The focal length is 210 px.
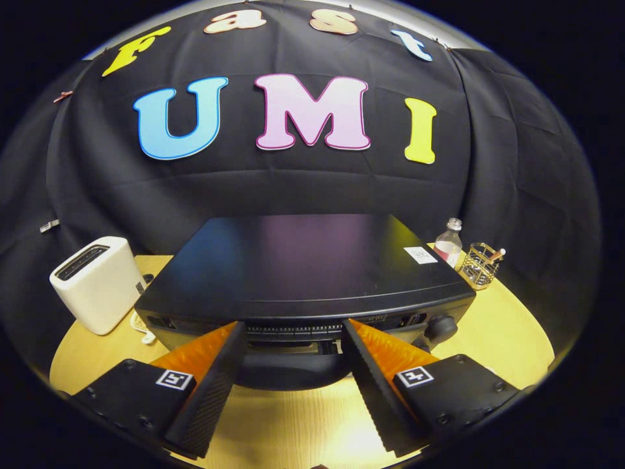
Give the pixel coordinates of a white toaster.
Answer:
(97, 283)

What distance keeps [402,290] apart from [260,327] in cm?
12.1

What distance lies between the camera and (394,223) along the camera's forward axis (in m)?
0.32

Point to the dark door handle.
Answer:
(289,368)

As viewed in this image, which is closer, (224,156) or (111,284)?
(111,284)

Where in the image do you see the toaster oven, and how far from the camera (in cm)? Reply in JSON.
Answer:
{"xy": [302, 273], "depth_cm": 18.9}

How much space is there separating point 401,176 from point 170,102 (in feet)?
2.76

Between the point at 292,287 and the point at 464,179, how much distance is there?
104.4 centimetres

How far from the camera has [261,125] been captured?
1.796 ft

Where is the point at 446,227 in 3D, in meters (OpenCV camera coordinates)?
(0.655, -0.045, 0.895)

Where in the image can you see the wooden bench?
(507,332)

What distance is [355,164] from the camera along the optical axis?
668 millimetres

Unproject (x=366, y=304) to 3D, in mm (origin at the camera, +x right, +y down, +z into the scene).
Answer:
(42, 61, 153)

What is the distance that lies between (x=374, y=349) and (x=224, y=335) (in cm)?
9.4

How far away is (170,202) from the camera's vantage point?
566 mm

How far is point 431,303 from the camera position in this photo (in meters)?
0.15

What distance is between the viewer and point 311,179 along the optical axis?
25.88 inches

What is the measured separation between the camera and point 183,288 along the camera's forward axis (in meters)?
0.16

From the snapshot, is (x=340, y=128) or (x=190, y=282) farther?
(x=340, y=128)

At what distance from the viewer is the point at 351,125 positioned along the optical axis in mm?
605

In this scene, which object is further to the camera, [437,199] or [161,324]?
[437,199]

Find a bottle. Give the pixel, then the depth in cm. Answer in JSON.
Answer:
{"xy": [447, 244], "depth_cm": 38.1}
